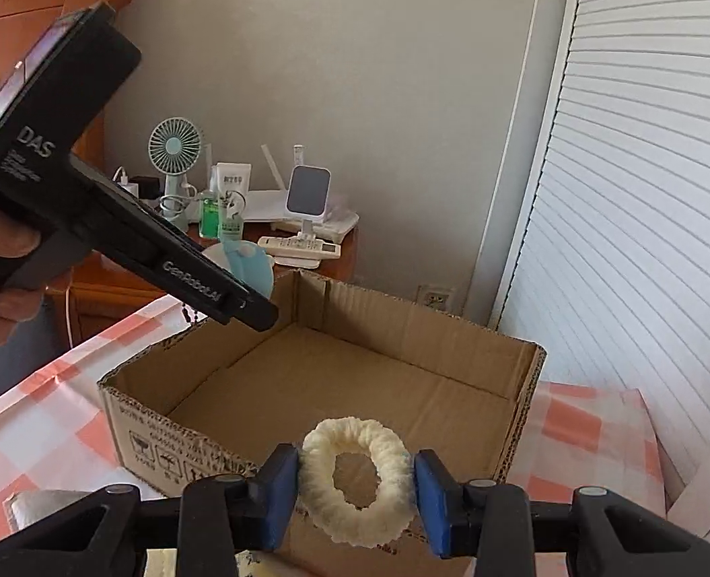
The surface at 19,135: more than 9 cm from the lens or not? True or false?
True.

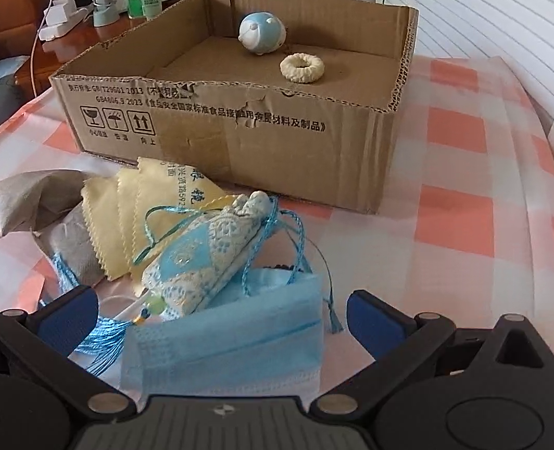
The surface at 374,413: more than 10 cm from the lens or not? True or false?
False.

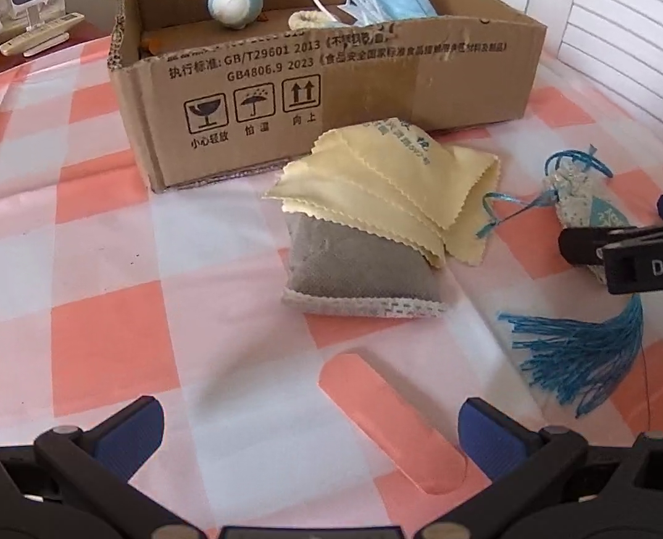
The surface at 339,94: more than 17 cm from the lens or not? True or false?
True.

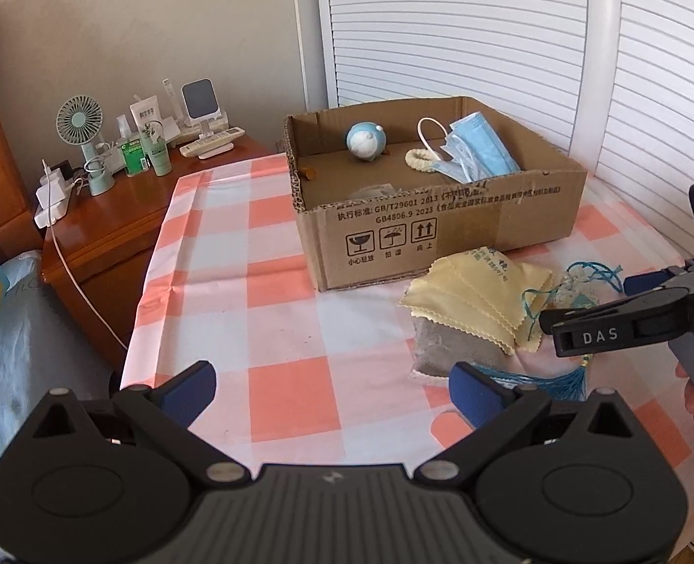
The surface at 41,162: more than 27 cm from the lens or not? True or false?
True.

